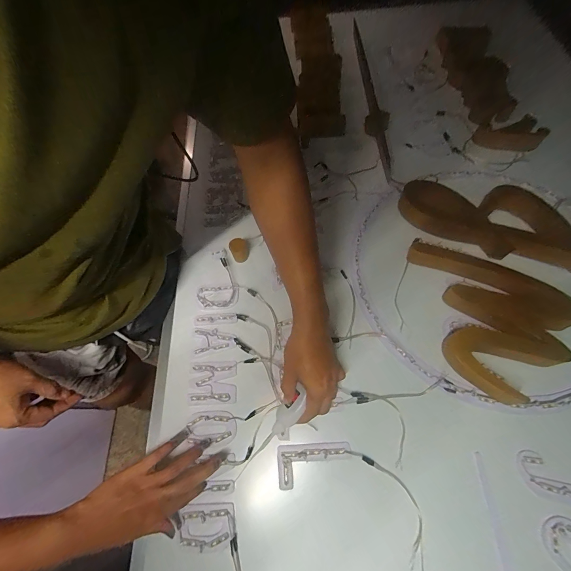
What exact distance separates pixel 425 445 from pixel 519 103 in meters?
0.845

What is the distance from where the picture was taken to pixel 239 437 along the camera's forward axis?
46.8 centimetres

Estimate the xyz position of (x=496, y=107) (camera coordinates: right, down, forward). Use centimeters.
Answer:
(49.9, -42.2, 70.1)

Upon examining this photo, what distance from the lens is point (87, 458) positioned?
1129mm

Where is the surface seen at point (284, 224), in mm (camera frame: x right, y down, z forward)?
(-1, -81, 393)

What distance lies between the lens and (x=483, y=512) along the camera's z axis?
0.420 metres

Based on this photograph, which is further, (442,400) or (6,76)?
(442,400)

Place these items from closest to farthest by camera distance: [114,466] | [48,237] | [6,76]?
[6,76], [48,237], [114,466]

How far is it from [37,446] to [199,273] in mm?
1003

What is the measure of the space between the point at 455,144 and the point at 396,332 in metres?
0.485

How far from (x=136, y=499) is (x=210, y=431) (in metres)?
0.134

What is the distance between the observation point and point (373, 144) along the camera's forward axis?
70.9 cm

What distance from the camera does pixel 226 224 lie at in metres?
0.640

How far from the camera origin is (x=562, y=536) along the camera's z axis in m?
0.396

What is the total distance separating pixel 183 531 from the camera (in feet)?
1.371

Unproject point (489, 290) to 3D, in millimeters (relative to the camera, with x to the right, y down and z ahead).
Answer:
(361, 9, 522)

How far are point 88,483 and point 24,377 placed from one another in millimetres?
992

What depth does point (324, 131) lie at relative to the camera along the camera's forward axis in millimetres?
759

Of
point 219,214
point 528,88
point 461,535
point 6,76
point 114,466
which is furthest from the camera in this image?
point 114,466

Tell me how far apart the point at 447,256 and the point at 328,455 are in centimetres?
40.2

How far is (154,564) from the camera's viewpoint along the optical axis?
404mm

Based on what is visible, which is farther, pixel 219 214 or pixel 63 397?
pixel 219 214

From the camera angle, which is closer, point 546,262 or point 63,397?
point 63,397
